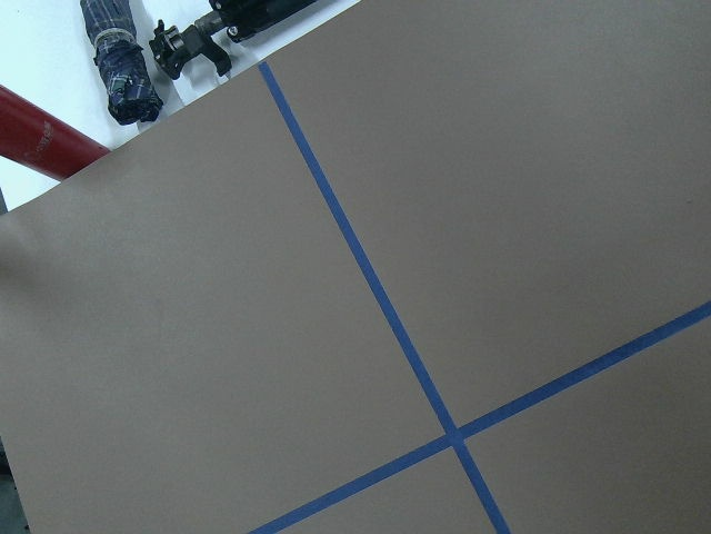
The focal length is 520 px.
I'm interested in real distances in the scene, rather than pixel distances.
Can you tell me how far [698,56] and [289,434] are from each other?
47.5 cm

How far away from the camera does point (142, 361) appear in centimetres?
49.0

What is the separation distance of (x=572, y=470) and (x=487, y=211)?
0.218 m

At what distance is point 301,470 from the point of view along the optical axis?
44.4cm

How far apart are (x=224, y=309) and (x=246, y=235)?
2.86 inches

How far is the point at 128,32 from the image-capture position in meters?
0.627

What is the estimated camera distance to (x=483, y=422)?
0.421m

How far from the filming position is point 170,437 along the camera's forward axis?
472 mm

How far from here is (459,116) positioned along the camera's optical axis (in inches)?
18.37

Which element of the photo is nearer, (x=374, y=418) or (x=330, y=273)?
(x=374, y=418)

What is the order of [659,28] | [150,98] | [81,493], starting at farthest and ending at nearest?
[150,98] → [81,493] → [659,28]

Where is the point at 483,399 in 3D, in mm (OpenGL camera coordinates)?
(105, -106, -424)

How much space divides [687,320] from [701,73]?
0.683ft

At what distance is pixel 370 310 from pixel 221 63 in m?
0.370

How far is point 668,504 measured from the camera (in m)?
0.386

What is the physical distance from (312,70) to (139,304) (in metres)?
0.282

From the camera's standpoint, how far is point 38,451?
1.630ft

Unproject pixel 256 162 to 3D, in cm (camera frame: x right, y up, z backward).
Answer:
(-9.7, 10.3, -49.9)

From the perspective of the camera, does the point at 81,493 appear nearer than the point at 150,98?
Yes

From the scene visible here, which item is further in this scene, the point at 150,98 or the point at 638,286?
the point at 150,98

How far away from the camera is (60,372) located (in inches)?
19.90

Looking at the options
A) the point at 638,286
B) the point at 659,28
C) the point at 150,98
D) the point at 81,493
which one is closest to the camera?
the point at 638,286

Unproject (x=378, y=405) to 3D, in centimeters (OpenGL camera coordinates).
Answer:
(1.9, -11.5, -44.0)
